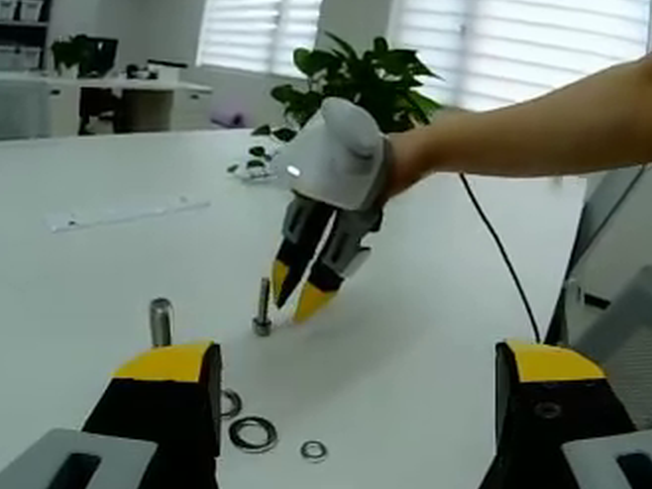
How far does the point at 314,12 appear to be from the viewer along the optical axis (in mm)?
2903

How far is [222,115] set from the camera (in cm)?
367.3

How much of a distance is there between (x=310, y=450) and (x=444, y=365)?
177mm

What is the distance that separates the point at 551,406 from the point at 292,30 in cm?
348.9

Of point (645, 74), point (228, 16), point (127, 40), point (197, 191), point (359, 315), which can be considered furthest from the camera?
point (127, 40)

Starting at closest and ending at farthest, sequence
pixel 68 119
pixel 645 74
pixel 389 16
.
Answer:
pixel 645 74, pixel 68 119, pixel 389 16

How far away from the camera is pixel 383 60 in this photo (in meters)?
0.924

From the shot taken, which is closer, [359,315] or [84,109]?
[359,315]

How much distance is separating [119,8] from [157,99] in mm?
2625

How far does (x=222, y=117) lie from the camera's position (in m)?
3.677

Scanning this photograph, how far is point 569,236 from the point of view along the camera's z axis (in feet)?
2.832

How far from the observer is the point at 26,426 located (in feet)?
0.745

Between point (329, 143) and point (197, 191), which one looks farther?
point (197, 191)

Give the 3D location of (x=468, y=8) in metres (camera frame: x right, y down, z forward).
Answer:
(0.871, -1.399, 2.141)

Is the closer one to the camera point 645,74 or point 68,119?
point 645,74

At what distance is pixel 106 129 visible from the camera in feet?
7.791

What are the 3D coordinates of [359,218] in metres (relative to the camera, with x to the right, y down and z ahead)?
(0.027, -0.021, 0.338)

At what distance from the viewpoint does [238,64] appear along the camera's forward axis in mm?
3514

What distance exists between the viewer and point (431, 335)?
1.486ft

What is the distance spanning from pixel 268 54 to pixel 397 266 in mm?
3181

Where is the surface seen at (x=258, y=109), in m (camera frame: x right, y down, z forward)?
(-0.580, -1.128, 3.398)

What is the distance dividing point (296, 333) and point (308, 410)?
10.8 cm

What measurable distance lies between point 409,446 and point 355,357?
0.117 m
